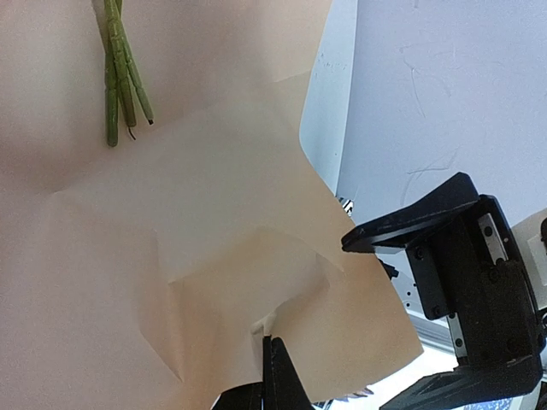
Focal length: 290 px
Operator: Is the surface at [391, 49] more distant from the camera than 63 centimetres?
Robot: No.
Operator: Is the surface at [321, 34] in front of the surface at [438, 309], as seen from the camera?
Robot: No.
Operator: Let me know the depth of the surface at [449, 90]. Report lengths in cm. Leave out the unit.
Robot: 43.3
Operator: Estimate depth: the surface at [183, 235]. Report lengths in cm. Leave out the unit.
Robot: 18.5
